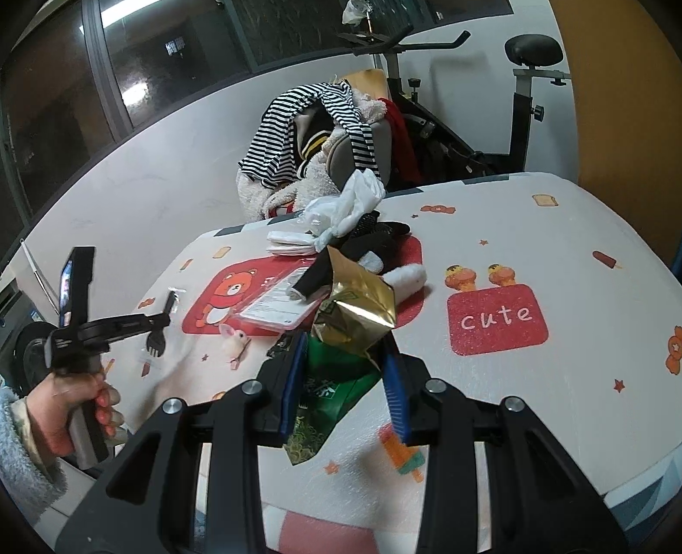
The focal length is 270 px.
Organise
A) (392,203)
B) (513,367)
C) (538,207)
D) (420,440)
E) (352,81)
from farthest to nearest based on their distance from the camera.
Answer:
(352,81), (392,203), (538,207), (513,367), (420,440)

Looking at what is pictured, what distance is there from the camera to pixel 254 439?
0.06 m

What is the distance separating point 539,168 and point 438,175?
465mm

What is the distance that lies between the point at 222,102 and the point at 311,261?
3.325 feet

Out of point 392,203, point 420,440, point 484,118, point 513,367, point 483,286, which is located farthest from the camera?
point 484,118

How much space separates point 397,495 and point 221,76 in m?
1.57

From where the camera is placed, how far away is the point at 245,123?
993 millimetres

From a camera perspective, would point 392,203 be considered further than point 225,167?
No

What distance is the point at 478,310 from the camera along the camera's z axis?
229 mm

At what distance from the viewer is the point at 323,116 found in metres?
0.74

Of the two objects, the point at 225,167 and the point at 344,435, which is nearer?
the point at 344,435

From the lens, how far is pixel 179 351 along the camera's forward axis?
0.33 meters

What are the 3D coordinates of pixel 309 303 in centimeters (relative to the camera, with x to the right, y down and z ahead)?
(-3.3, 2.8, 28.1)

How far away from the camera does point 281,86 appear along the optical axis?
1.00m

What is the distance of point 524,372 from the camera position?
0.536 ft

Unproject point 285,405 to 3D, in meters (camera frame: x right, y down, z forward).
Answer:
(-0.017, 0.040, 0.074)

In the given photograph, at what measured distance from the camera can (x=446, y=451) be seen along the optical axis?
5.0 centimetres

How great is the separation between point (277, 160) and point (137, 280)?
33.26 inches

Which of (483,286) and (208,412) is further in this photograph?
(483,286)

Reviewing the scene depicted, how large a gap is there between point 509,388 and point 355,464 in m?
0.13

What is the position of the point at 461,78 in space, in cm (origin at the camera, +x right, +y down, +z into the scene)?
(54.7, -89.6, 86.6)

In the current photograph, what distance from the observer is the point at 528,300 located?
0.21 m

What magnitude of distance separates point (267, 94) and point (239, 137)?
0.831 ft
